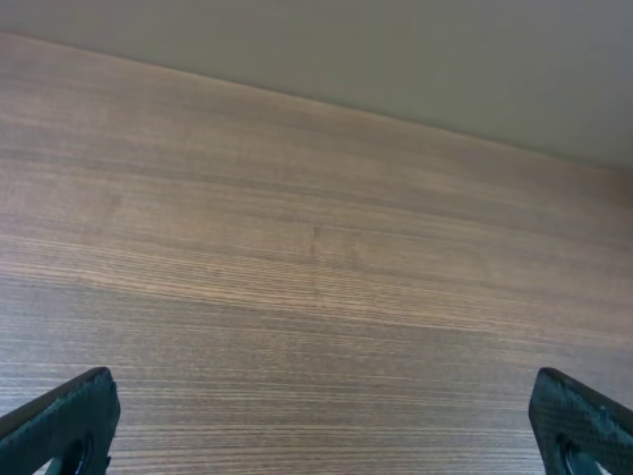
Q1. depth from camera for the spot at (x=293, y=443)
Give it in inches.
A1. 9.4

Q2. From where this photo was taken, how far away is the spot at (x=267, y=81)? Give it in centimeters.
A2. 58.2

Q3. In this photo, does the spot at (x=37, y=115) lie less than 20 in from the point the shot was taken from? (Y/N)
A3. Y

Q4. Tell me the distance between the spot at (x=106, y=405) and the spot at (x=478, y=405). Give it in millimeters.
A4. 261

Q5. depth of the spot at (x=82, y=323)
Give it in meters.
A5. 0.260

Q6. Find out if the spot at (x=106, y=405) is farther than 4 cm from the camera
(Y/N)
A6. Y

